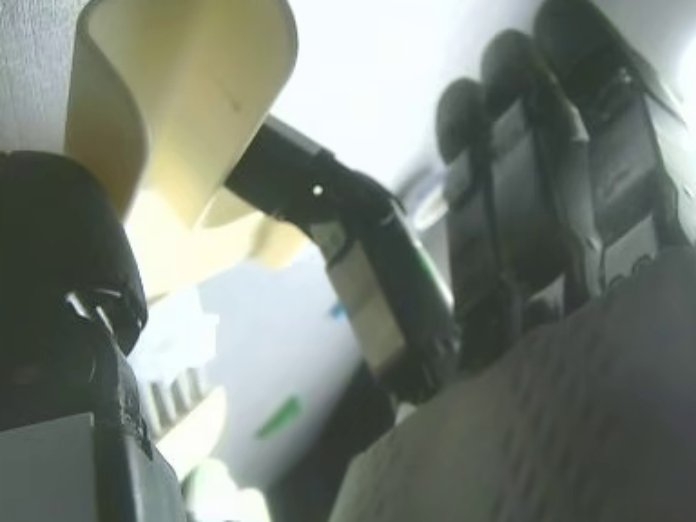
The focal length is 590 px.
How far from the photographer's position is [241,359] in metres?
0.380

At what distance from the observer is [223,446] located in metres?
0.492

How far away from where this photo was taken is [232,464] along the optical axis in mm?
558

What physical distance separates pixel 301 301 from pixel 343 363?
0.209 meters

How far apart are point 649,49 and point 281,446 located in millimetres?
527

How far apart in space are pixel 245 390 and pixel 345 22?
287mm

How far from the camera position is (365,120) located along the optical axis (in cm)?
27.3

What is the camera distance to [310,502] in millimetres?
783

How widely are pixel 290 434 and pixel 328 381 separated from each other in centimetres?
8.7

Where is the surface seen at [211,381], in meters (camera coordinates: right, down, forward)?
(-0.077, 0.070, 0.365)

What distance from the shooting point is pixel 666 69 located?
30.5cm

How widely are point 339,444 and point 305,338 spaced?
14.46 inches

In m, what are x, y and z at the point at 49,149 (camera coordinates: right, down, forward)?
(-0.075, -0.029, 0.168)

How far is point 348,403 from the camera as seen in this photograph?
0.718 meters

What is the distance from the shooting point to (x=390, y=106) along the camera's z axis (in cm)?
28.0

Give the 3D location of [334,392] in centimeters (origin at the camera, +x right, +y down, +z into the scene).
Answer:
(-1.3, 13.9, 64.1)

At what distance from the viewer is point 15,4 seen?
0.134m
